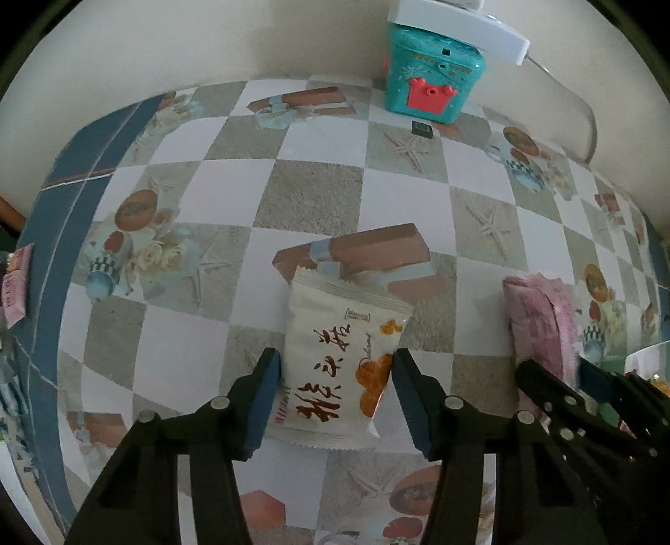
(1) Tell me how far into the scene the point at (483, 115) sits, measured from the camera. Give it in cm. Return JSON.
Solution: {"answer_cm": 20.6}
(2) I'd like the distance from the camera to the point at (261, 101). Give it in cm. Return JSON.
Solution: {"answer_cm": 19.7}
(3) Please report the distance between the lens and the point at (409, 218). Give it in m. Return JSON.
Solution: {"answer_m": 0.161}
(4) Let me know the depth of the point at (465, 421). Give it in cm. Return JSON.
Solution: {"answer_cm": 6.6}
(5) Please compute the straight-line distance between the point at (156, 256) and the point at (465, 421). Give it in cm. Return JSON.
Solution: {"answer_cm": 19.7}
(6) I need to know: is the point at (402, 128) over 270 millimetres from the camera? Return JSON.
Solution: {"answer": false}
